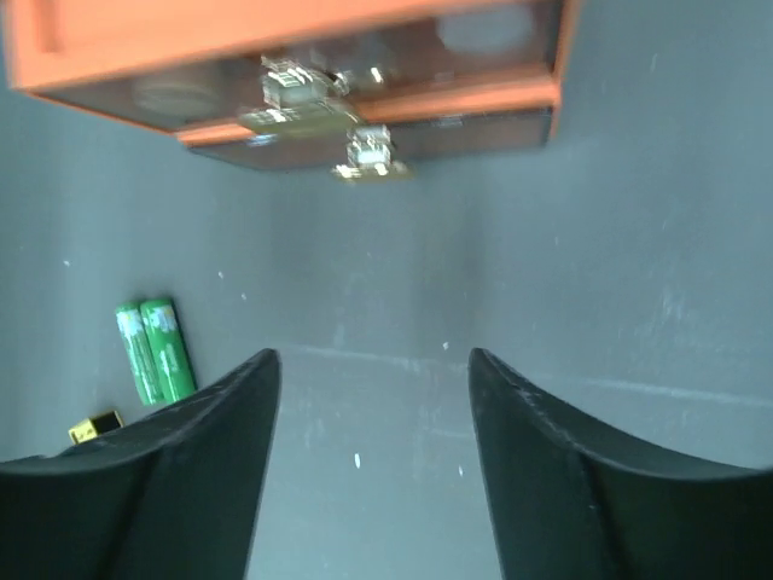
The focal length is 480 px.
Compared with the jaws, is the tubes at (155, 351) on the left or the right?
Left.
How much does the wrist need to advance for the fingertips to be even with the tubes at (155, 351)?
0.084 m.
